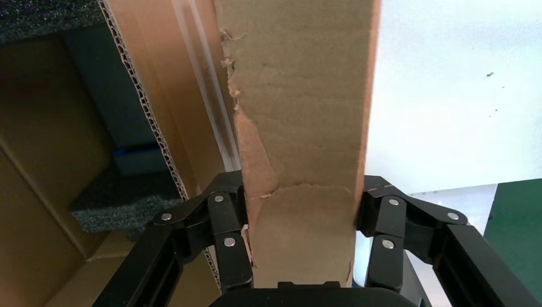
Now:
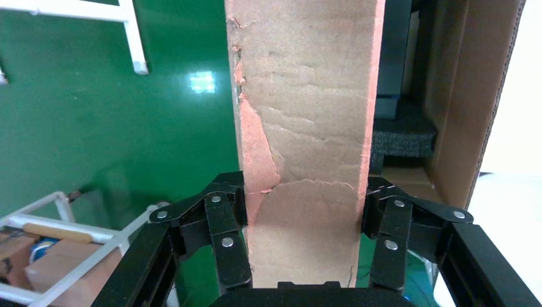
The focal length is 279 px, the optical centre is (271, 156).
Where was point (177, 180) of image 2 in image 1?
hidden
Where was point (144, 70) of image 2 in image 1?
out of view
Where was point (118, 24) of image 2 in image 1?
out of view
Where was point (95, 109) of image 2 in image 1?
out of view
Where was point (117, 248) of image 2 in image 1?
out of view
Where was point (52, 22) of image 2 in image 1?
out of view
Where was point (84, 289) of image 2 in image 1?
out of view
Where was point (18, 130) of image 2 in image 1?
out of view
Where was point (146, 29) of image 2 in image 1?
out of view
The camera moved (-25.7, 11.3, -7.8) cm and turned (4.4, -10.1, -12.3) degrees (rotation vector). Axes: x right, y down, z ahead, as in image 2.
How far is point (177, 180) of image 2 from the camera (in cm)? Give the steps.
Same point in image 1: hidden, so can't triangulate
Depth by eye ≈ 167.7 cm
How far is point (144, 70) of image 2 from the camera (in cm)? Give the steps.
Same point in image 1: out of view, so can't triangulate
Depth by eye ≈ 140.5 cm
